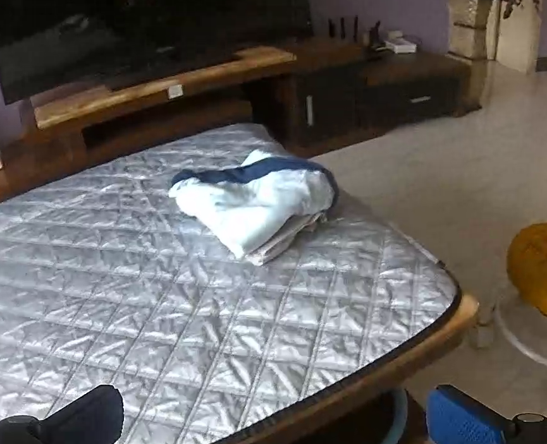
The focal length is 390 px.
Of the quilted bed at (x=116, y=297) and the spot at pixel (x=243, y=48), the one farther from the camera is the spot at pixel (x=243, y=48).
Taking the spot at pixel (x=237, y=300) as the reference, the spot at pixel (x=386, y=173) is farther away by 0.9 m.
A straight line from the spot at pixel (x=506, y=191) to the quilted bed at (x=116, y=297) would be 1.3 m long.
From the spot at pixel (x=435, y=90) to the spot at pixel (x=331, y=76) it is 0.6 m.
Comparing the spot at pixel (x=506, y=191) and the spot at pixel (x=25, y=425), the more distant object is the spot at pixel (x=506, y=191).
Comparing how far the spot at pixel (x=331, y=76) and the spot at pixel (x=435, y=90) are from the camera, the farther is the spot at pixel (x=435, y=90).
